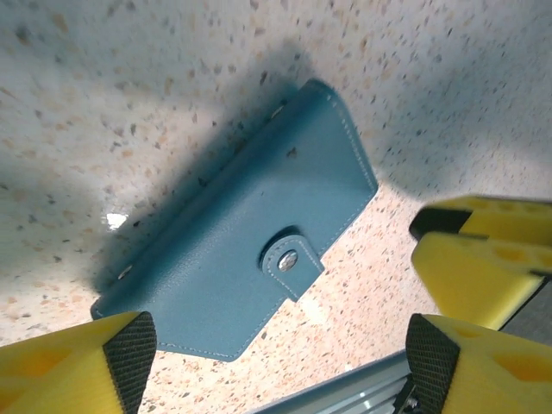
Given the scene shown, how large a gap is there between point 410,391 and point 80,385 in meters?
0.411

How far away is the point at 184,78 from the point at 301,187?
0.053 m

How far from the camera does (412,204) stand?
21.0 centimetres

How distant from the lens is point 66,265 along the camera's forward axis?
0.105 m

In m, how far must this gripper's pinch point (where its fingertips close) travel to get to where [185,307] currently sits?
0.040

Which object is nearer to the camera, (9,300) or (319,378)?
(9,300)

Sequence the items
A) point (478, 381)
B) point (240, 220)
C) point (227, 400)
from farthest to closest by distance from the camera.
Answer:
point (227, 400) → point (240, 220) → point (478, 381)

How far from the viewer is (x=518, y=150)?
0.879ft

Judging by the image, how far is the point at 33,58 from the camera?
0.079 meters

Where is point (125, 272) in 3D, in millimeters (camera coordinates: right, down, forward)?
(-53, 23, 118)

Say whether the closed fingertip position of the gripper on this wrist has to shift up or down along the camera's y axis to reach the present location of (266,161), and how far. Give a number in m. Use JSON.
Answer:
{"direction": "up", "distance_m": 0.049}

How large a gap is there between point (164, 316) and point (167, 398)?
0.246 feet

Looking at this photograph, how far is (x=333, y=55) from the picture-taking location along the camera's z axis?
12.6cm

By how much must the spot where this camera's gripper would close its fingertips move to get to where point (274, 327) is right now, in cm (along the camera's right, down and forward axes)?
(-0.2, 3.2, 9.1)

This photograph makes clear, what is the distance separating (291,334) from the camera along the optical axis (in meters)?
0.198

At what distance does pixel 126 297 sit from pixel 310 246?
7.1 centimetres

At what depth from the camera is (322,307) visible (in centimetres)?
20.3

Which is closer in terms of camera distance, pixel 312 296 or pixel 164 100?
pixel 164 100

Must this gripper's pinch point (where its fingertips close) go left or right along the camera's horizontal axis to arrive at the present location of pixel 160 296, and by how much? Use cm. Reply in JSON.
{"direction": "left", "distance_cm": 3.8}

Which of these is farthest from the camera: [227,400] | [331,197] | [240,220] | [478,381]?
[227,400]

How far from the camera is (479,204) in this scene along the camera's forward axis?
15.5cm

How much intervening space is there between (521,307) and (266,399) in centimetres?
16.8

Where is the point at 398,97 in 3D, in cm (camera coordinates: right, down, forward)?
(5.8, -5.2, 15.8)

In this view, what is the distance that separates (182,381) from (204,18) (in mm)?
155

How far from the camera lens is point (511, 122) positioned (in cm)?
23.8

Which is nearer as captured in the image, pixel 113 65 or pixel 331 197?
pixel 113 65

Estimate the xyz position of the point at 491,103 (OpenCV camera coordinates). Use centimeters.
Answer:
(13.6, -6.5, 20.9)
